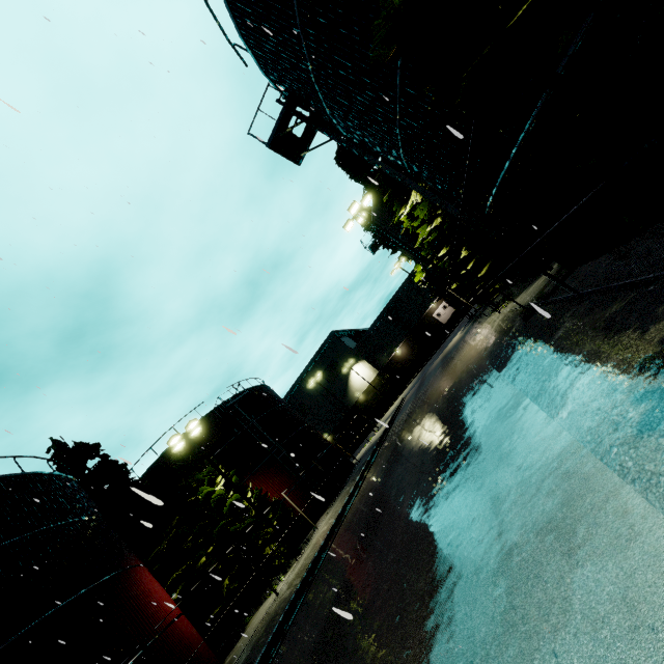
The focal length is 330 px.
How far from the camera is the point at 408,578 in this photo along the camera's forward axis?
17.0 feet

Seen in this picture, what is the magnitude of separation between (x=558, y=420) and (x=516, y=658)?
9.40 feet

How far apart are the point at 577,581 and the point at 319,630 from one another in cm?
683

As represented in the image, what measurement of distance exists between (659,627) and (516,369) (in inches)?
248

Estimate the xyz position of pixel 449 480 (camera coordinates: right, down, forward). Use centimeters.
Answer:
(234, 296, 661)

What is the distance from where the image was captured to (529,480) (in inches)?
162

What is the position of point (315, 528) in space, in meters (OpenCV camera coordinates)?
(-1.07, 13.14, 22.19)

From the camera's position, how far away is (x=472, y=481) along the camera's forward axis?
5.61 meters

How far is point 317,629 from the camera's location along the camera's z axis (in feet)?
24.0

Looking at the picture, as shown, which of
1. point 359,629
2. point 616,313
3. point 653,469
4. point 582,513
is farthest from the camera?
point 359,629

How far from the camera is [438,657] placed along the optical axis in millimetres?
3336

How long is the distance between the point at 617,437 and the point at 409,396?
33216 millimetres

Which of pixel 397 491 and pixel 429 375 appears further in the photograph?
pixel 429 375

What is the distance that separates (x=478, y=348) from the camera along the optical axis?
52.2 ft

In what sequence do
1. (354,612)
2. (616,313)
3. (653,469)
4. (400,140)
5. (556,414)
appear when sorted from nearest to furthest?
(653,469) < (556,414) < (616,313) < (354,612) < (400,140)

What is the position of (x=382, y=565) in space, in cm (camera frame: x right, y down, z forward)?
(100, 463, 657)

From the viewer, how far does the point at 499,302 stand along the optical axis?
1995cm

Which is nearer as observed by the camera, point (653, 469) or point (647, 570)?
point (647, 570)

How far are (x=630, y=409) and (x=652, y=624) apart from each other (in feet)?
6.43

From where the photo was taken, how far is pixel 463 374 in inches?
572

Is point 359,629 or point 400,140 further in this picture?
point 400,140

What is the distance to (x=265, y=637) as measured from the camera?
11.8m

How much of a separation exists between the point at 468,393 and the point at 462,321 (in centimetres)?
4245
